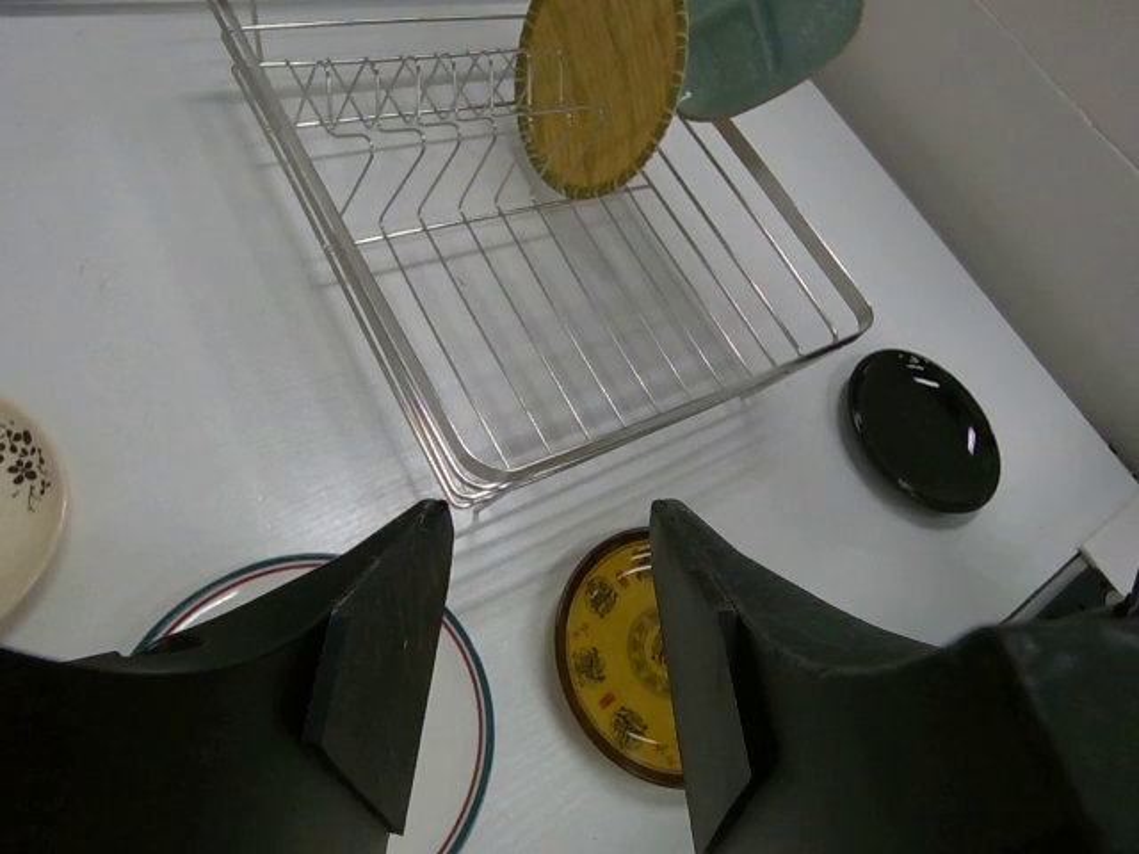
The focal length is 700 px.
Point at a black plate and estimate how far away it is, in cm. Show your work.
Location: (922, 427)
Opposite edges: (858, 365), (990, 497)
Span in pixels = sqrt((990 - 858)**2 + (497 - 365)**2) = 187 px
True span ~ 14.8 cm
Depth = focal length * true span / span in pixels = 700 * 14.8 / 187 = 55.4 cm
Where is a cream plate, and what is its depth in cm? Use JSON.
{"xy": [32, 484], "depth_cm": 34.6}
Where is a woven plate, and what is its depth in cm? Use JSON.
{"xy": [598, 72], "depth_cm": 50.4}
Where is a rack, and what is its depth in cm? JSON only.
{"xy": [543, 328], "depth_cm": 50.3}
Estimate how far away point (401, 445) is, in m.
0.425
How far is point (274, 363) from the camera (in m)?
0.422
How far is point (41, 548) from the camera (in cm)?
33.3
